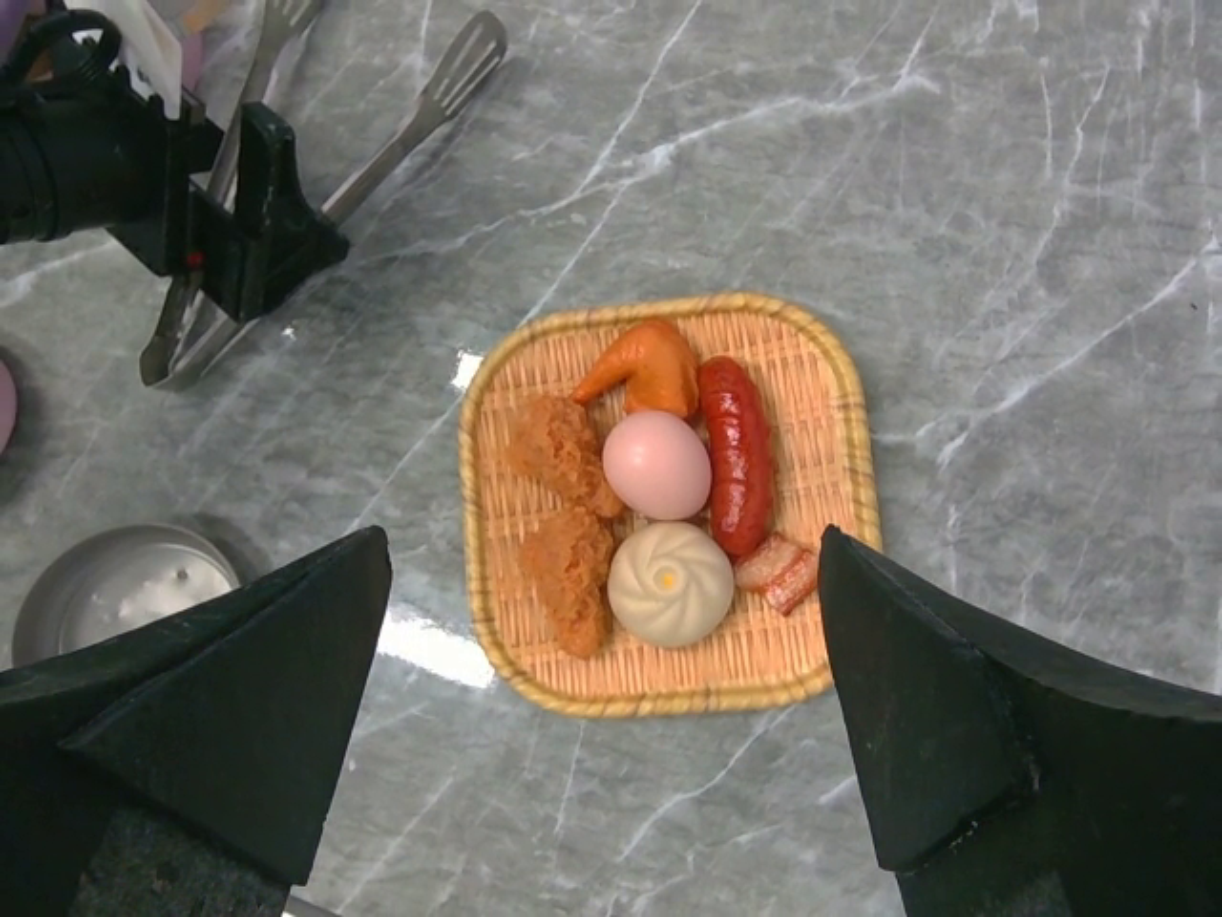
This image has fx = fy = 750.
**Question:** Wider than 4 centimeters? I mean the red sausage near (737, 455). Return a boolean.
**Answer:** false

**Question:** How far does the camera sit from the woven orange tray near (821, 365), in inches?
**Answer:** Depth: 14.4 inches.

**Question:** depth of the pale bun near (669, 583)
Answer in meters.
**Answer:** Around 0.338 meters.

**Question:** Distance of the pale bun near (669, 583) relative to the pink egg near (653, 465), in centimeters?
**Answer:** Around 5.4 centimeters, point to point.

